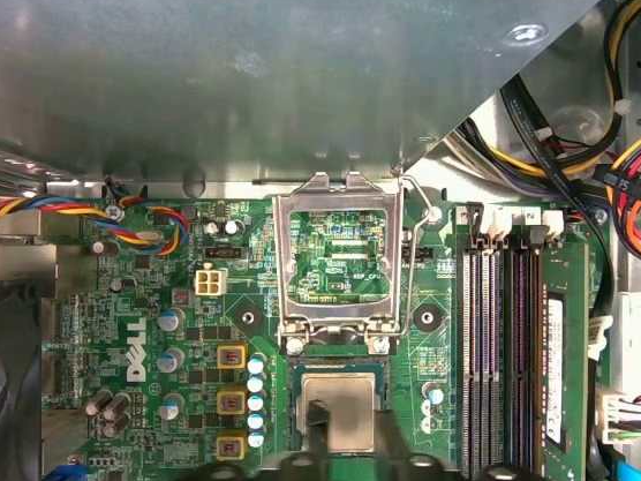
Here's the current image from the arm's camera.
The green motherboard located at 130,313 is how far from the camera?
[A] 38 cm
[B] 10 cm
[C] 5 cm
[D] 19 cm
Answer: D
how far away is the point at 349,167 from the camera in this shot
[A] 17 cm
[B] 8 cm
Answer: A
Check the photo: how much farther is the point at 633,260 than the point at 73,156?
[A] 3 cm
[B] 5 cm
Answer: B
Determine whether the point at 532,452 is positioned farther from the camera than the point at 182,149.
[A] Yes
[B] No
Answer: A
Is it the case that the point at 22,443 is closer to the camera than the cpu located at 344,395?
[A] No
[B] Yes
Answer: B
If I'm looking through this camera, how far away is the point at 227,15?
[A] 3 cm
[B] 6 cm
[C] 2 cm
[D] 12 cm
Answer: B
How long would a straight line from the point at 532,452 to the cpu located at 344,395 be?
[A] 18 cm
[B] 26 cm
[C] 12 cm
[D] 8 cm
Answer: D
